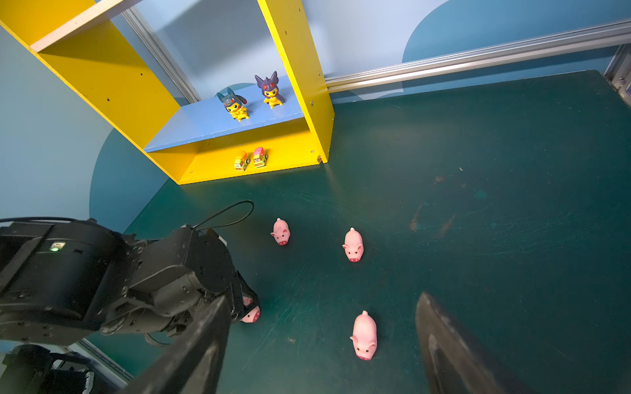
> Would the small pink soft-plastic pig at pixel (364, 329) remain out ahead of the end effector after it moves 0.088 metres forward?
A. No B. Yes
B.
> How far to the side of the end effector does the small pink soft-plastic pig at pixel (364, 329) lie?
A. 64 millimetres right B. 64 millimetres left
A.
